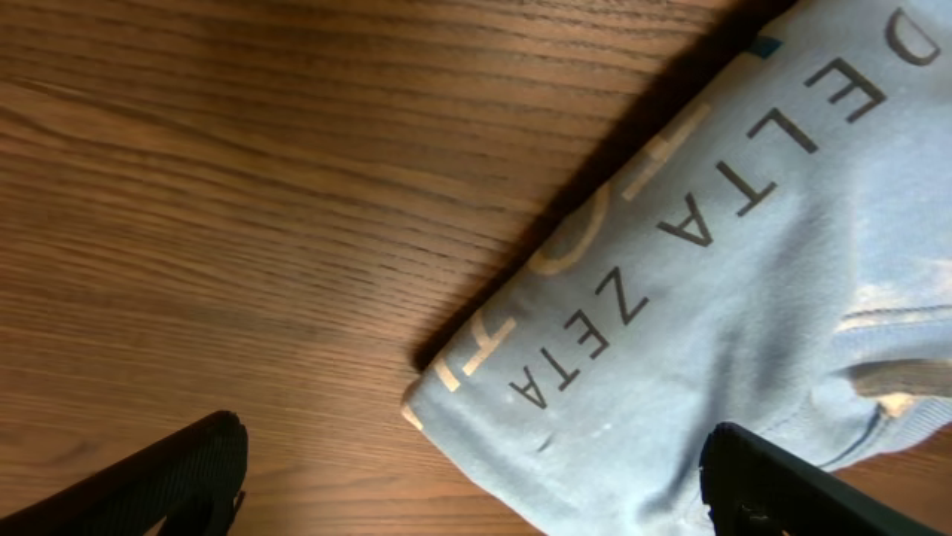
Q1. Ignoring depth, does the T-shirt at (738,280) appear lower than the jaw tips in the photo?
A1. No.

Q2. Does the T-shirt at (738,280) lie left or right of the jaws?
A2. Easy: right.

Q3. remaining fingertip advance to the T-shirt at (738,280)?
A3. Around 5.0 centimeters forward.

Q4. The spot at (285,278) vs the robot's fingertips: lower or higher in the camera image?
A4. The spot at (285,278) is higher in the camera image.

